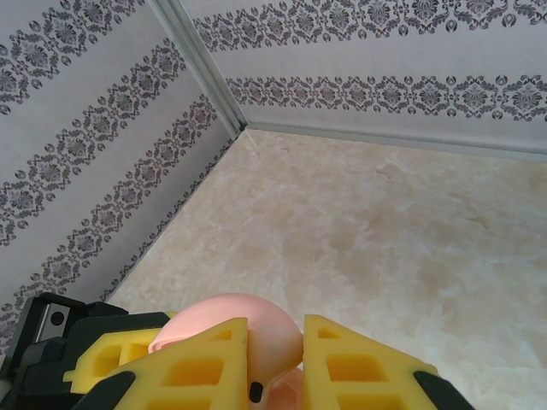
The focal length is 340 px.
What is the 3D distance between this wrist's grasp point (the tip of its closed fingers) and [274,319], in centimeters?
0.4

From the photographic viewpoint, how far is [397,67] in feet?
1.625

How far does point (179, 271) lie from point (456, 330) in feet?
1.398

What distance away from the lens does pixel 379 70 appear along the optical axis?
51.5cm

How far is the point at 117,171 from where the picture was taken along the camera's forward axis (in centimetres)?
64.4

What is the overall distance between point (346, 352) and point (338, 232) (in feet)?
1.446

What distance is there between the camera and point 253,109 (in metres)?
0.773

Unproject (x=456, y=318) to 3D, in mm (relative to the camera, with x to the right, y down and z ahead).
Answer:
(205, 123, 372)

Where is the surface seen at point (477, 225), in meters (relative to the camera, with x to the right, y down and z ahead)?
(0.261, 0.022, 0.427)

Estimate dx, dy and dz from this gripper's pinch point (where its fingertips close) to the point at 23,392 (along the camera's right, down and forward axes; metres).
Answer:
(-0.091, 0.031, 0.027)

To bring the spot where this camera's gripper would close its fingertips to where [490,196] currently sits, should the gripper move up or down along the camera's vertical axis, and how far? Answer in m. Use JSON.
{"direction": "up", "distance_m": 0.051}

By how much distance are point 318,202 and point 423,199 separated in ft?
0.526

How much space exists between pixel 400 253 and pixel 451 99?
0.791 ft

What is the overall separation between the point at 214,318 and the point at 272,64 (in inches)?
24.11

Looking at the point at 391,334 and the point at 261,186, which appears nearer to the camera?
the point at 391,334

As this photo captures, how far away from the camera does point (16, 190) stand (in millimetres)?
524

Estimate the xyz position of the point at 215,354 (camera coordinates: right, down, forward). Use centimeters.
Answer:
(-1.2, 3.1, 7.1)

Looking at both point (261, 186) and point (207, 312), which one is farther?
point (261, 186)

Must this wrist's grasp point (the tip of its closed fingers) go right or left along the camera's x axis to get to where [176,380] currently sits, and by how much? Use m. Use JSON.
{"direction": "left", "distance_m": 0.021}

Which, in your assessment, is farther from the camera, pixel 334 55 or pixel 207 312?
pixel 334 55

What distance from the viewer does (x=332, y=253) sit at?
1.597ft

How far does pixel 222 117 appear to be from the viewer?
0.805 metres

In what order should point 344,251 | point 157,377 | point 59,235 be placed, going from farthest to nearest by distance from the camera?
1. point 59,235
2. point 344,251
3. point 157,377

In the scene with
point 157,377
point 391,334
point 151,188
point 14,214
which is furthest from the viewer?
point 151,188

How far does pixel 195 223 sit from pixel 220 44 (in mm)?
357

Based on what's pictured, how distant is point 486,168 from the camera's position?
471 mm

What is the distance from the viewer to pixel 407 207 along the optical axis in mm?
485
